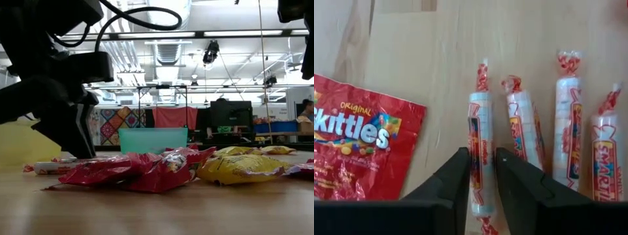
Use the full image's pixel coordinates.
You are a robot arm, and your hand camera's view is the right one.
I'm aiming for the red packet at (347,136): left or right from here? The red packet at (347,136)? left.
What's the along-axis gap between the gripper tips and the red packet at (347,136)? 1.6 cm ahead.
